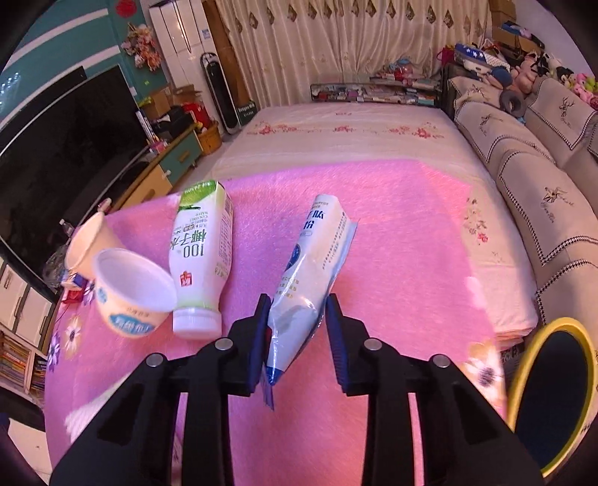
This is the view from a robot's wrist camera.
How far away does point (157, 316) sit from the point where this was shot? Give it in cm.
That's 16 centimeters.
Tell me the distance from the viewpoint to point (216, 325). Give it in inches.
The camera is 7 inches from point (216, 325).
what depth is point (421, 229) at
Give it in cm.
19 centimeters from the camera.
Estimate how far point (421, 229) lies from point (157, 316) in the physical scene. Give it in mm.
Straight line: 246 millimeters.
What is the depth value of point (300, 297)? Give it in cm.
Point (300, 297) sits about 12 centimeters away.
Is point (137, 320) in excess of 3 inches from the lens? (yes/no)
yes
